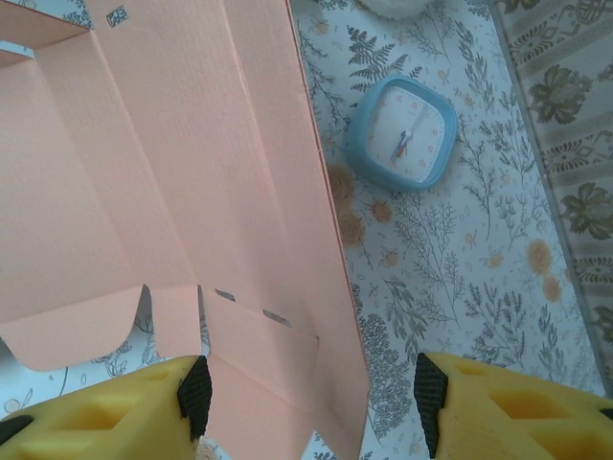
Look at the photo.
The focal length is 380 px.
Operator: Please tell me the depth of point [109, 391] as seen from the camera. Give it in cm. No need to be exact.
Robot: 7
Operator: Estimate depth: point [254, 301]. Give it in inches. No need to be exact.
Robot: 7
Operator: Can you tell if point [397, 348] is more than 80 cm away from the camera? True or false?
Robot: false
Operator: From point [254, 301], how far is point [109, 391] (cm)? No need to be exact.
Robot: 12
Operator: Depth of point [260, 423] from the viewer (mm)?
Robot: 187
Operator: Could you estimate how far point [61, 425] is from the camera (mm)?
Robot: 61
